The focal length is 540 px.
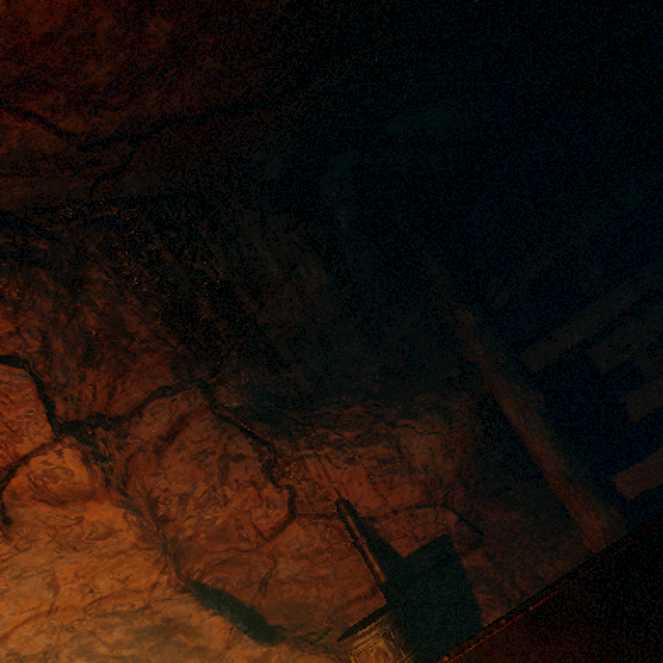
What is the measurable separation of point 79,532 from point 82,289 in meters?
1.98

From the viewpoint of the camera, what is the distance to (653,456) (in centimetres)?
414

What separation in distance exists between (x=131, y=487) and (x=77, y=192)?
97.2 inches

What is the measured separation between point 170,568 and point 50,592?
946 mm

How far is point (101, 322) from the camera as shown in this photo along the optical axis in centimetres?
490

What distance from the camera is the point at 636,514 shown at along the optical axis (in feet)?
16.8

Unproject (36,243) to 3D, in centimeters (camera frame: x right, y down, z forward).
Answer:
(-216, -62, 453)

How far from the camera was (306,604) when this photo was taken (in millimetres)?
5379

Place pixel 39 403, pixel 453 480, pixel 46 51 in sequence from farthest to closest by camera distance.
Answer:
pixel 453 480
pixel 39 403
pixel 46 51

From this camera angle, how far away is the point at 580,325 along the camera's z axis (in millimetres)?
4514

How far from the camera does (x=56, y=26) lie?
3.41m

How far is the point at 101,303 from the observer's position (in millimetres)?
4864

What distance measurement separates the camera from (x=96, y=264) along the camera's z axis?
480 cm

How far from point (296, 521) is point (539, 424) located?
2.51 meters

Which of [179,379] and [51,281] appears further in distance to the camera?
[179,379]

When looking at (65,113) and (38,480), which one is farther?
(38,480)

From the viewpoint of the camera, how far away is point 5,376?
428 cm

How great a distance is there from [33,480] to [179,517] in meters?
1.33

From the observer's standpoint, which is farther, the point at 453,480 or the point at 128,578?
the point at 453,480

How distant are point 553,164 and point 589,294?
2009 mm

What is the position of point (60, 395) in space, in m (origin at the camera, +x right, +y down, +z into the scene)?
(-2.07, 0.53, 4.55)

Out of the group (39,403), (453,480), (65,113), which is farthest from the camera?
(453,480)

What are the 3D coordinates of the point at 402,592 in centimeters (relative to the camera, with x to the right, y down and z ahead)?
(73, 265, 523)
